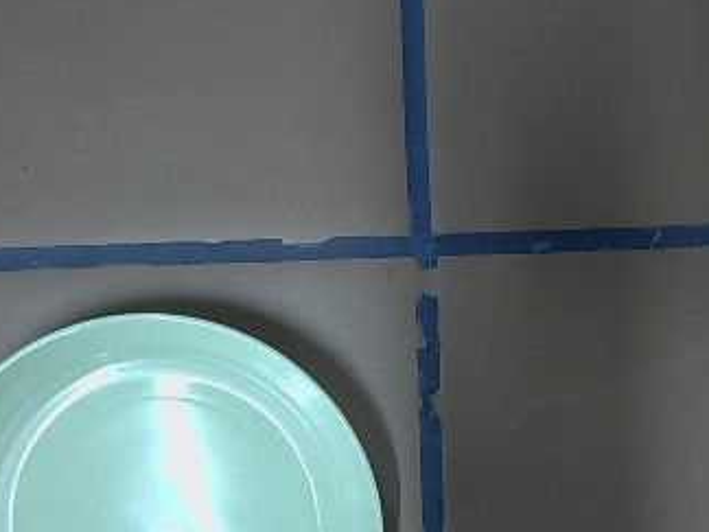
**Let me know the depth of the surface at [66, 147]. Reply in plain English.**
Along the camera's viewing axis, the surface at [66, 147] is 46.5 centimetres out.

**Guess how far the surface at [60, 259] is from the lens. Reply in plain English.**
The z-distance from the camera to the surface at [60, 259] is 46.9 centimetres.

**Is the surface at [655, 222] at less than 23 centimetres from the camera? (yes/no)**
no

**Work out how far the surface at [193, 125] is from the camera's viewpoint. Reply in plain English.**
Relative to the camera, the surface at [193, 125] sits at a depth of 46.1 centimetres.

